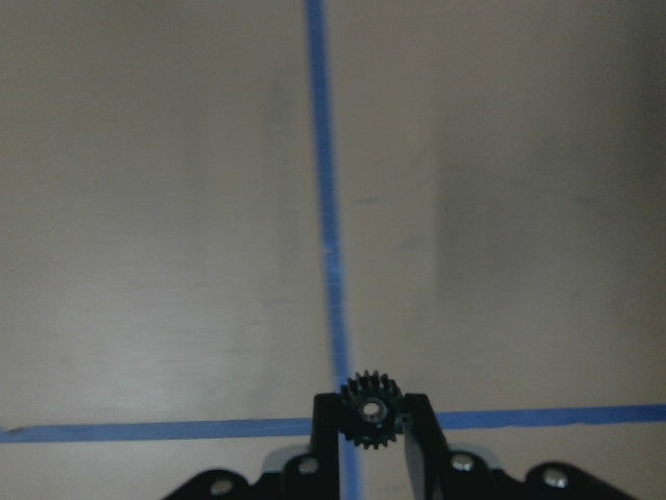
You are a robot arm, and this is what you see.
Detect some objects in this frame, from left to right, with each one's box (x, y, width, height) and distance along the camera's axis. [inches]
1. blue tape: [0, 404, 666, 40]; 9.9 in
2. blue tape: [305, 0, 57, 500]; 9.3 in

